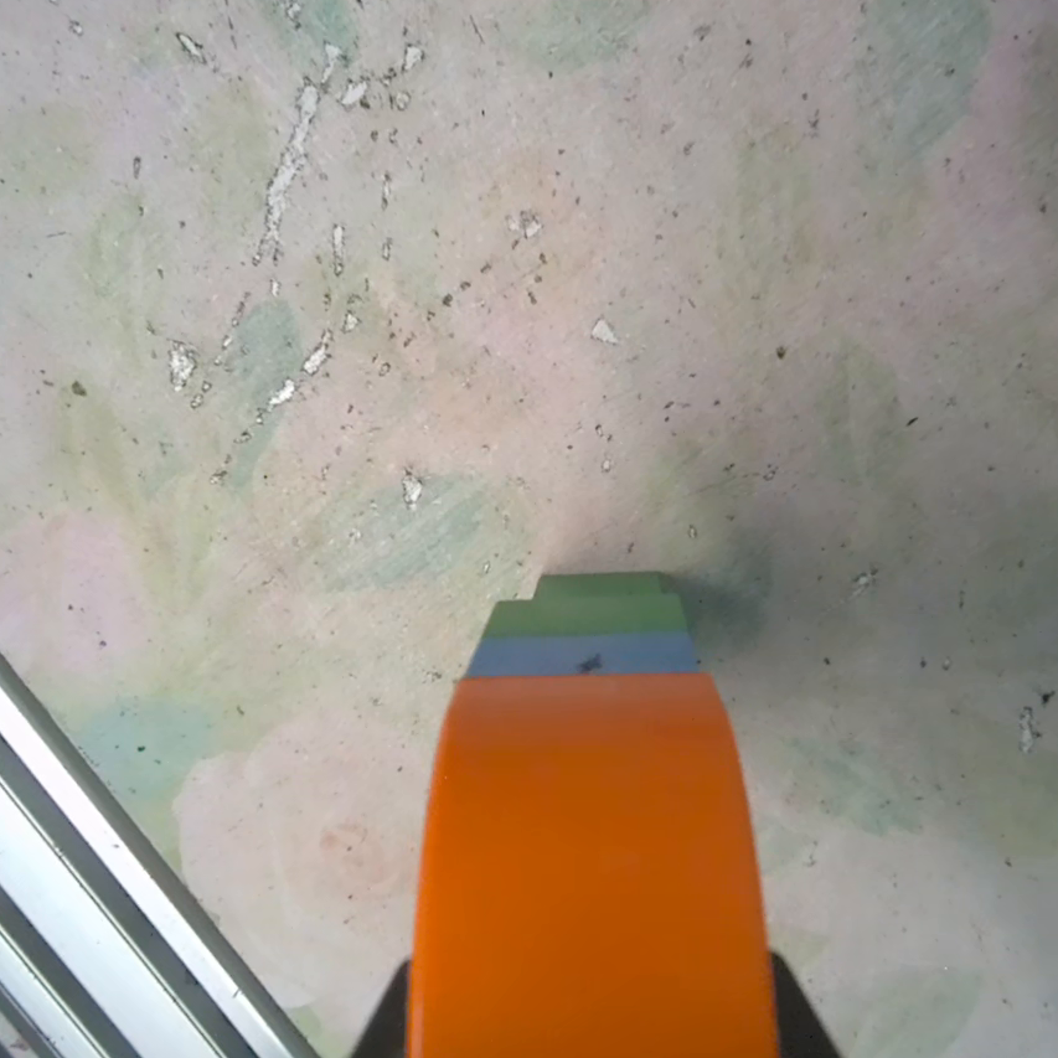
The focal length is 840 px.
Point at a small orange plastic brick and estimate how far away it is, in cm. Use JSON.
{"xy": [589, 1037], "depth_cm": 7.0}
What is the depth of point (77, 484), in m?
0.22
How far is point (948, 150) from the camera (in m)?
0.21
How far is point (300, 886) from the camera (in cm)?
23.8
